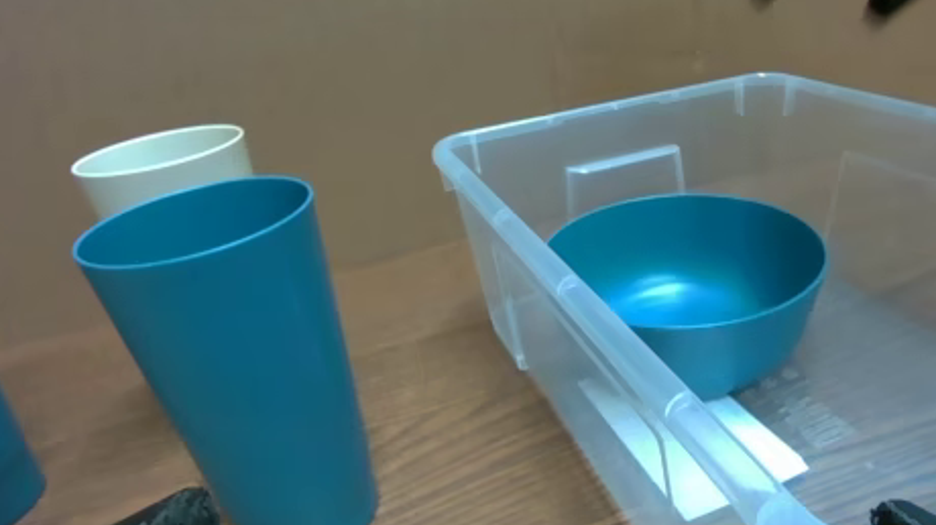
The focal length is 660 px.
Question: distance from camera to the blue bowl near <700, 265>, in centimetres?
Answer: 46.6cm

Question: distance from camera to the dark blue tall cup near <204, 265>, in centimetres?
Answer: 22.9cm

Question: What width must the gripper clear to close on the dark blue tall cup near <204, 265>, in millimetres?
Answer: 76mm

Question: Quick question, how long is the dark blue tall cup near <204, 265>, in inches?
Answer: 7.0in

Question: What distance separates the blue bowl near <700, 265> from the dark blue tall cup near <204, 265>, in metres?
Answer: 0.329m

